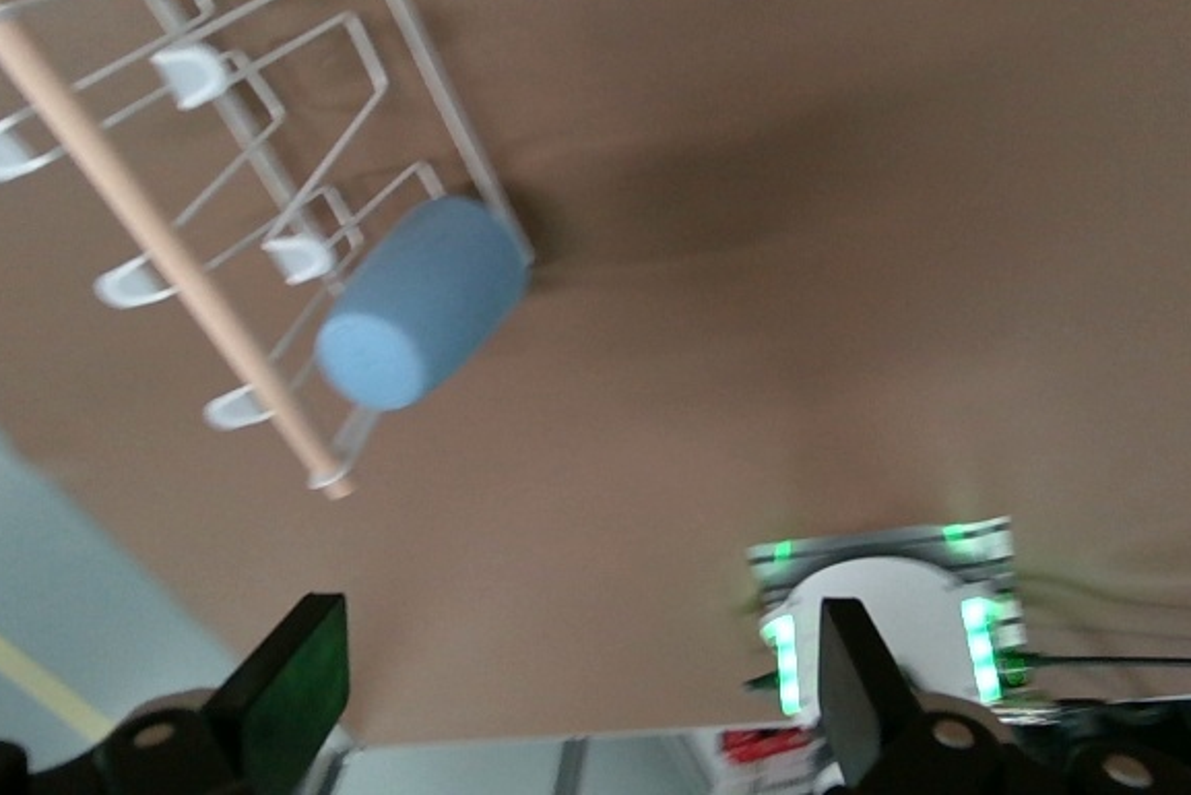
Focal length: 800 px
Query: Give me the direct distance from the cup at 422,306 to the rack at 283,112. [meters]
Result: 0.178 m.
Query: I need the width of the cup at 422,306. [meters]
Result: 0.073 m.
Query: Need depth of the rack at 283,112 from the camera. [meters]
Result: 0.460 m.
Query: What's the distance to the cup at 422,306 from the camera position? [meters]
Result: 0.371 m.
